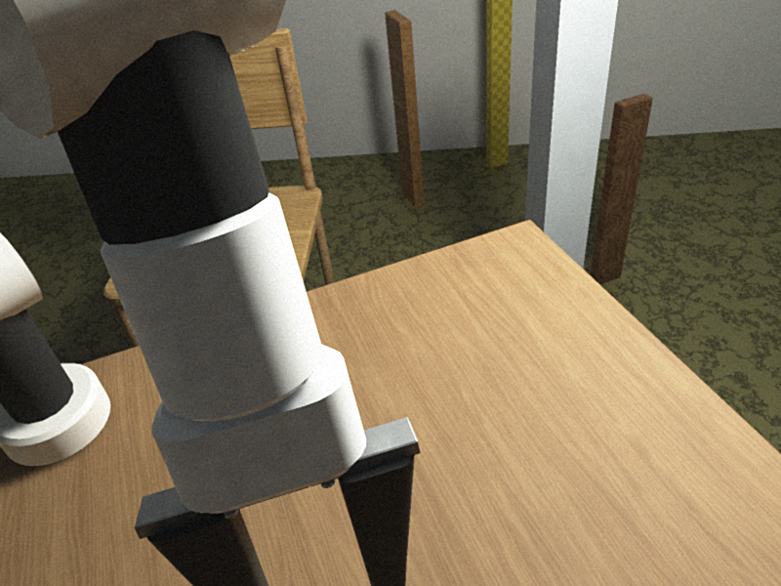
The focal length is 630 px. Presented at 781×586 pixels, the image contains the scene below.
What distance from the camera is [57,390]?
20.04 inches

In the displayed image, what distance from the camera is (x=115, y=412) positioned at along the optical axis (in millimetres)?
555

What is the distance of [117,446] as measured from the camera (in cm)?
52.7

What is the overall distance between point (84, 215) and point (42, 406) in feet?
7.435

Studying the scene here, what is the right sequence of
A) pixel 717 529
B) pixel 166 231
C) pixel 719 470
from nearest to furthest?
1. pixel 166 231
2. pixel 717 529
3. pixel 719 470

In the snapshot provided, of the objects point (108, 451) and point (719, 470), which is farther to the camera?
point (108, 451)

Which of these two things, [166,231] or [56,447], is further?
[56,447]

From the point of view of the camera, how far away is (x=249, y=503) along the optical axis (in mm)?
213

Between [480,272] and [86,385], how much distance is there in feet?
1.254

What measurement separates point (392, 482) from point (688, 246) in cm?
203.6

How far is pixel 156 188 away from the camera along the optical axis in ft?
0.542

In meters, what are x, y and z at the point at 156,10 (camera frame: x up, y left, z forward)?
(0.068, 0.056, 0.151)

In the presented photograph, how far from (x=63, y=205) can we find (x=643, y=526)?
2.695 m

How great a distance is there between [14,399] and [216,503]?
367mm

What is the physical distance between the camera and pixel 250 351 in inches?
7.29

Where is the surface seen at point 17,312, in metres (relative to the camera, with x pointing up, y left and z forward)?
(-0.014, 0.272, 0.461)

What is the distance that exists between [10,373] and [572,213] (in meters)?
1.199

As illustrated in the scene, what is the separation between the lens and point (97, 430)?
53.2 centimetres

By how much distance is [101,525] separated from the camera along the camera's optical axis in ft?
1.548

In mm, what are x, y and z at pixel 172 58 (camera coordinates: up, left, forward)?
(59, 55, 159)

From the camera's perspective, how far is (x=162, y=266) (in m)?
0.172

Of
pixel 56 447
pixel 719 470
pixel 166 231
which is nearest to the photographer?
pixel 166 231

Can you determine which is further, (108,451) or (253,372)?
(108,451)
